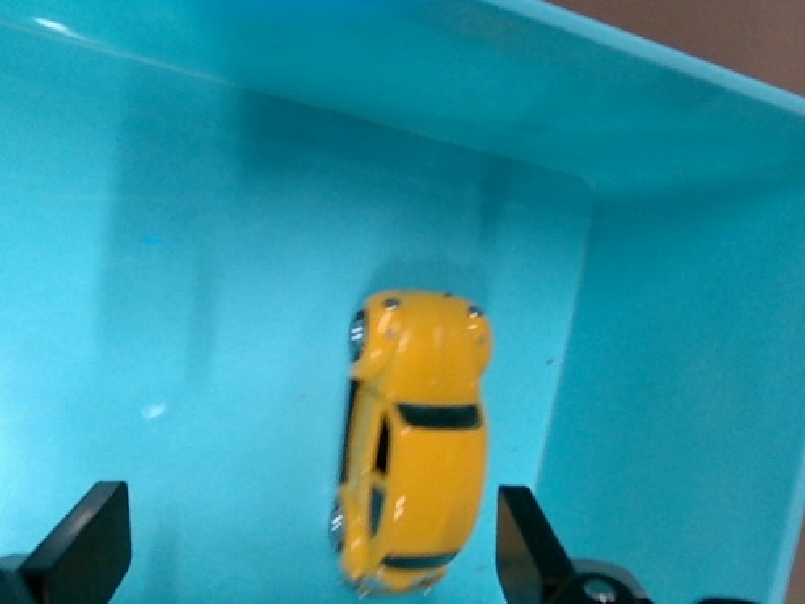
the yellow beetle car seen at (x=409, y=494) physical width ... 4.9 cm
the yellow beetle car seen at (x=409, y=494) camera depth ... 19.4 cm
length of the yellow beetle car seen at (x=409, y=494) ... 10.2 cm
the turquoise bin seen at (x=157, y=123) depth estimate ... 19.9 cm
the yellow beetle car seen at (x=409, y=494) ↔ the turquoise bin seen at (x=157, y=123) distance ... 14.2 cm
